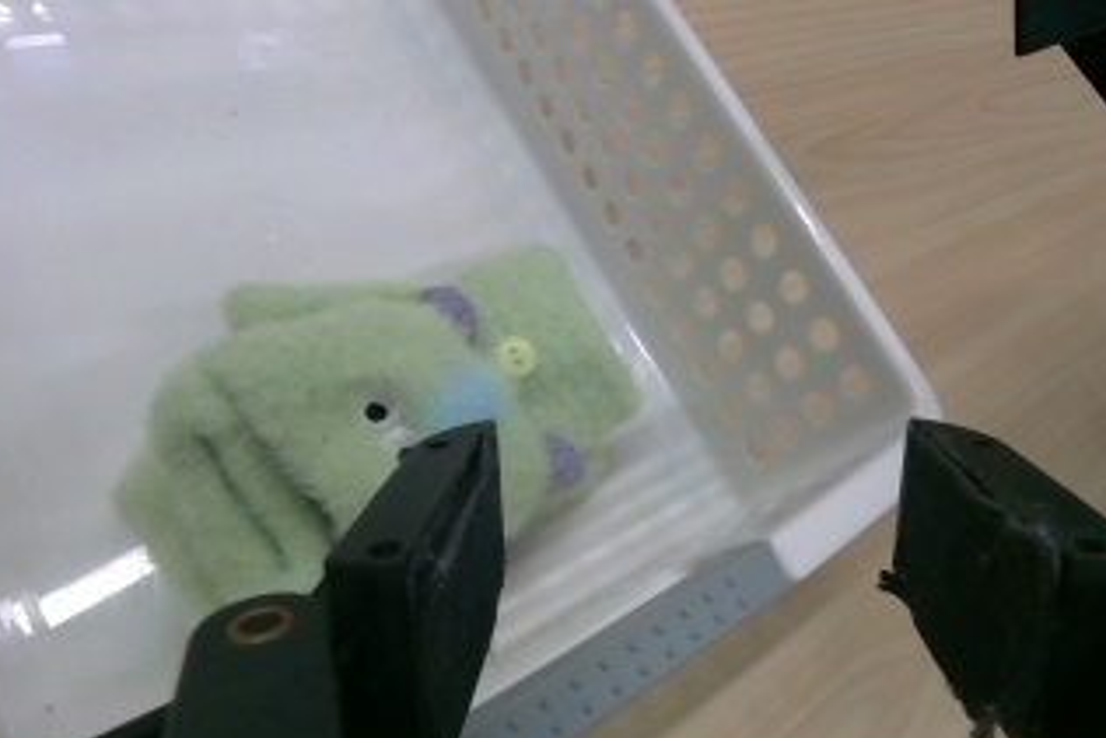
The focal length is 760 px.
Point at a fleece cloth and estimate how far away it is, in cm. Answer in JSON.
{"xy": [351, 365], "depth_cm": 15.6}
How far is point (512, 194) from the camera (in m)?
0.26
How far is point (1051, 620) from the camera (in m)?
0.07
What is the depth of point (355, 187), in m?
0.24
